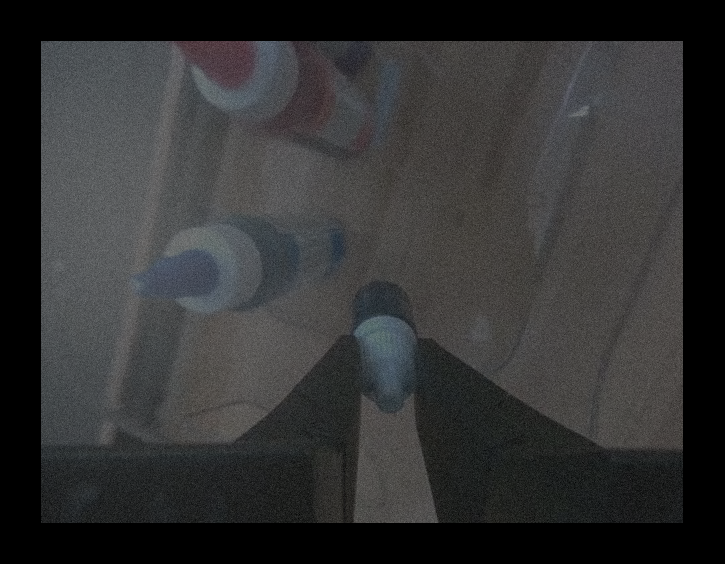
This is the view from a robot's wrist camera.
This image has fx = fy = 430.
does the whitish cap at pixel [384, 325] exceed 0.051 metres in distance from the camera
Yes.
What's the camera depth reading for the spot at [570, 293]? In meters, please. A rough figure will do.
Around 0.19 metres.
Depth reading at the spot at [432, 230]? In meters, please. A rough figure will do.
Around 0.21 metres.
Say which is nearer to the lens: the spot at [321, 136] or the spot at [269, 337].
The spot at [321, 136].
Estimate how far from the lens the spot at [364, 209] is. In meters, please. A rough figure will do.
Around 0.21 metres.
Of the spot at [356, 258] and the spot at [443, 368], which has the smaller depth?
The spot at [443, 368].
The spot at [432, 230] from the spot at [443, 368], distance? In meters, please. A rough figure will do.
Around 0.13 metres.
